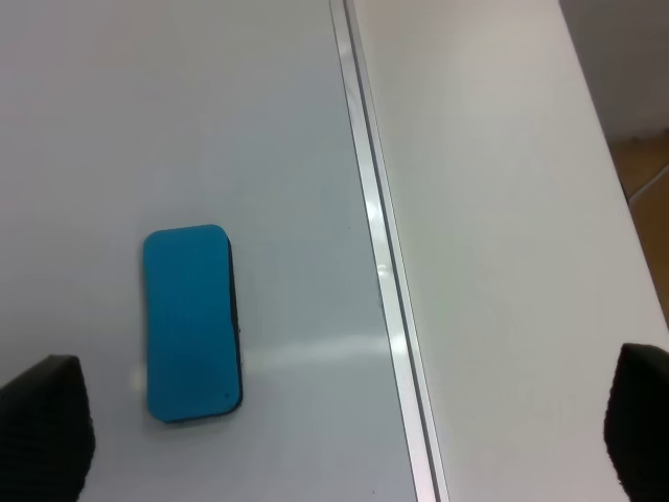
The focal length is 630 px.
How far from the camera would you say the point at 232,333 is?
366 millimetres

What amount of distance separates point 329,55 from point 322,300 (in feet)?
0.616

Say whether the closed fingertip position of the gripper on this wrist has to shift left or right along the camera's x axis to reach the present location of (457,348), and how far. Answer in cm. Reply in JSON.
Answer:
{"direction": "right", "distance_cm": 7.0}

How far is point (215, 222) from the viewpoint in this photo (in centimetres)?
40.6

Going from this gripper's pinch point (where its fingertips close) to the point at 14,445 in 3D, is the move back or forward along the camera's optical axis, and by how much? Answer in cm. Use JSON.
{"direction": "back", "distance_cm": 2.7}

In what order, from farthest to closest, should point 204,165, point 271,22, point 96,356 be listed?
point 271,22
point 204,165
point 96,356

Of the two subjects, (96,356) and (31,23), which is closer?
(96,356)

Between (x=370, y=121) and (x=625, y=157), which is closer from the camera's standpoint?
(x=370, y=121)

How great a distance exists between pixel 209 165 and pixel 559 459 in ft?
0.913

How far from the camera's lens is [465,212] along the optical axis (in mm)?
420

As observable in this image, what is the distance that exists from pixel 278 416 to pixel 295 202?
13.7 centimetres

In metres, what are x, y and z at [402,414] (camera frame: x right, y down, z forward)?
(0.038, 0.093, 0.365)

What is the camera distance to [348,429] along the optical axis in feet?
1.178

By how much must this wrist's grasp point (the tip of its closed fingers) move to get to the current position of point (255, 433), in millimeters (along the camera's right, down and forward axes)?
(-48, 71, 236)

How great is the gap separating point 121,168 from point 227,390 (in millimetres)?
167

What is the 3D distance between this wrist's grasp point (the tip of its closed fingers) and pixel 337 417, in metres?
0.249

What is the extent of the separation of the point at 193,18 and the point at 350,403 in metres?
0.302

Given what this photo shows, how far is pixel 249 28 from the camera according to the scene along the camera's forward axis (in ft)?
1.547

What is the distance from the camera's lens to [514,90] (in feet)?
1.524

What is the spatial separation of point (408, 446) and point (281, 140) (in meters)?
0.214

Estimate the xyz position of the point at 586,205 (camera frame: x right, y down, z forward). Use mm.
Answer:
(166, -31, 426)

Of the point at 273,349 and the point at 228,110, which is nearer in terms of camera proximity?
the point at 273,349

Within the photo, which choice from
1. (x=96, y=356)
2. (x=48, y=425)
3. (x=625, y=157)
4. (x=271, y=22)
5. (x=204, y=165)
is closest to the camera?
(x=48, y=425)

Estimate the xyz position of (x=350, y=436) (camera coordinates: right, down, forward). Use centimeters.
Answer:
(0.8, 10.3, 35.8)

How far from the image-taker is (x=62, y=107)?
0.436 m

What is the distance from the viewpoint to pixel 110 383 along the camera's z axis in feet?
1.195

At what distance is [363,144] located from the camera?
43.5 cm
